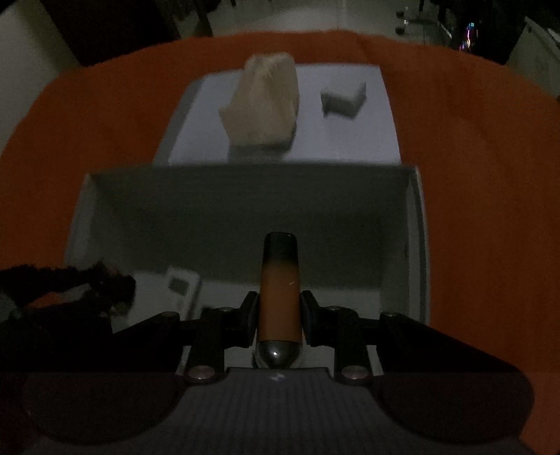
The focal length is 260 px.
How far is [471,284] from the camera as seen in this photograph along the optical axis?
0.292 meters

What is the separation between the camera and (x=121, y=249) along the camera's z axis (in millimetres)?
321

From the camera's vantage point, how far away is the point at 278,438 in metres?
0.039

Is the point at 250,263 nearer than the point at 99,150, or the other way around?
the point at 250,263

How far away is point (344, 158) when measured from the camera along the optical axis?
349 mm

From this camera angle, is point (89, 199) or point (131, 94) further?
point (131, 94)

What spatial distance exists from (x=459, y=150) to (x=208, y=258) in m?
0.439

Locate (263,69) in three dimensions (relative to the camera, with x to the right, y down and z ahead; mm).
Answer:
(-29, -242, 319)

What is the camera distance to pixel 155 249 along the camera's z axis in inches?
13.91

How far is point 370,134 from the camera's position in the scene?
35.7 centimetres

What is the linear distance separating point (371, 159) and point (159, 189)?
28.0cm

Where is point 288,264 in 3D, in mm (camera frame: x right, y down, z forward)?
(3, 13, 133)

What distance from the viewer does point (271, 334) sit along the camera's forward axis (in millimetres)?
108

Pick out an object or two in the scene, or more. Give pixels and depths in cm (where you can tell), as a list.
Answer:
- small block (345, 96): 35.2 cm
- tube (280, 280): 12.6 cm
- bag (266, 102): 31.2 cm
- open box (417, 245)
- flat lid (196, 116): 42.5 cm
- counter (105, 123): 47.7 cm

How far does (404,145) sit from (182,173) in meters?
0.329

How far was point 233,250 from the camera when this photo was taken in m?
0.338

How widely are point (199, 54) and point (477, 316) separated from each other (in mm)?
779

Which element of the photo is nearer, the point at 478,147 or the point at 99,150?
the point at 478,147
